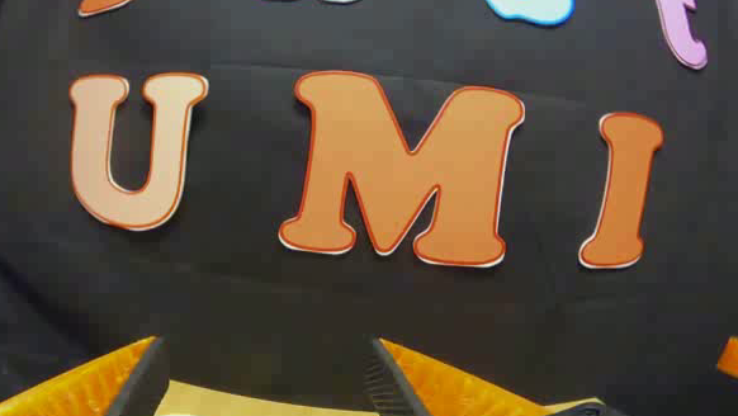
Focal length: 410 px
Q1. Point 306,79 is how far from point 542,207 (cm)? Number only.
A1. 49.4

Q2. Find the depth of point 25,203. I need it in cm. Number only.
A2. 67.2

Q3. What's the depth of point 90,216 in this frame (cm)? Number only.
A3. 68.6

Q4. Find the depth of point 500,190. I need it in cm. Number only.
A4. 68.2

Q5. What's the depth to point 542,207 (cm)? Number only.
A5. 70.3

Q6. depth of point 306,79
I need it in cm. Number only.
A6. 64.6

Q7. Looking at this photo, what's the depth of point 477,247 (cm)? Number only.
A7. 69.8

